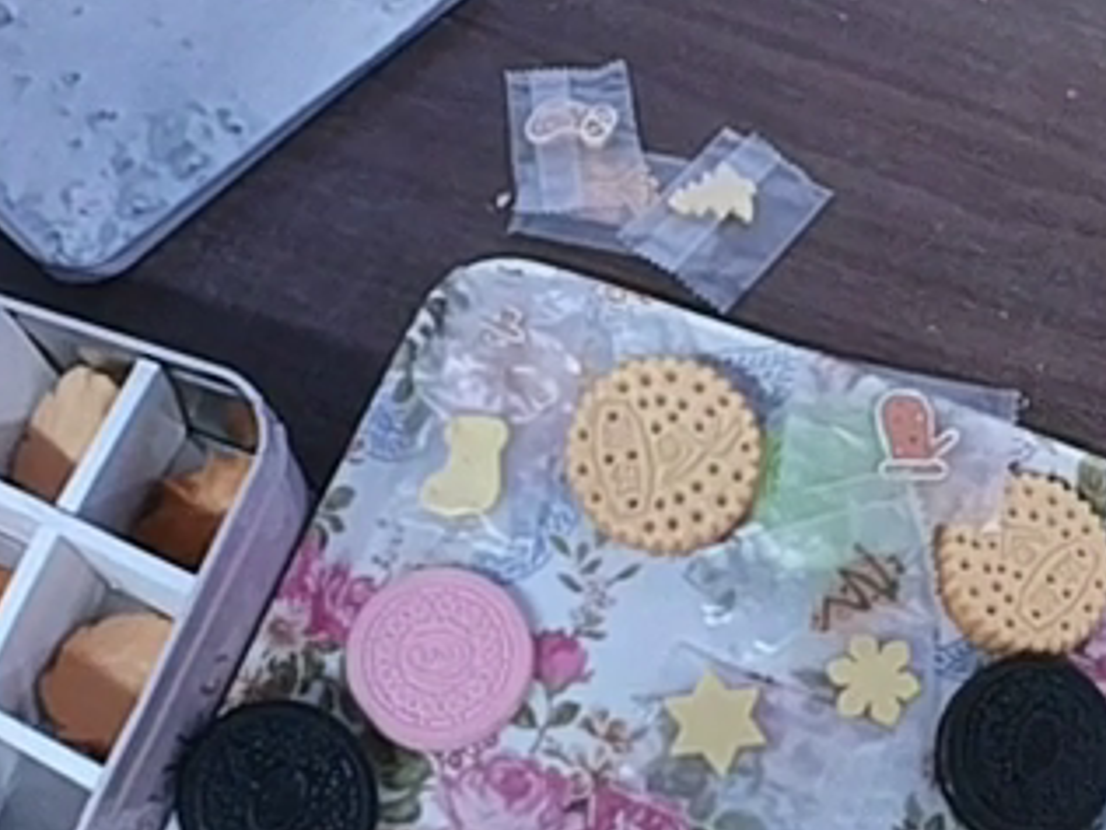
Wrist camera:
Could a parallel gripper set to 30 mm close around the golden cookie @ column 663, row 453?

nope

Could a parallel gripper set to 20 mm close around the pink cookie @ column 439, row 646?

nope

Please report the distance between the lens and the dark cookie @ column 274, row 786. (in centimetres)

It's roughly 25.3 cm from the lens.

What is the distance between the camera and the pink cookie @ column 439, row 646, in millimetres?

278 mm from the camera.

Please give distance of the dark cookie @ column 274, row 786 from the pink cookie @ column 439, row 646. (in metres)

Straight line: 0.052 m.

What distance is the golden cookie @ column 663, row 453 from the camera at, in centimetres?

28.3 cm.

